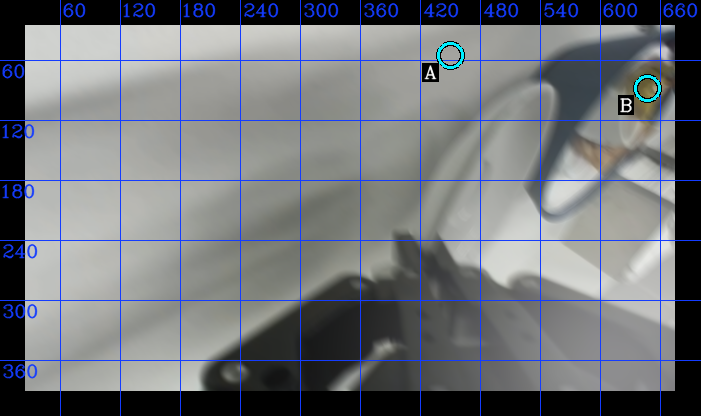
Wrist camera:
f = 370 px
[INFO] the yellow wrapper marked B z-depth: 30.6 cm
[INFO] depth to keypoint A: 24.7 cm
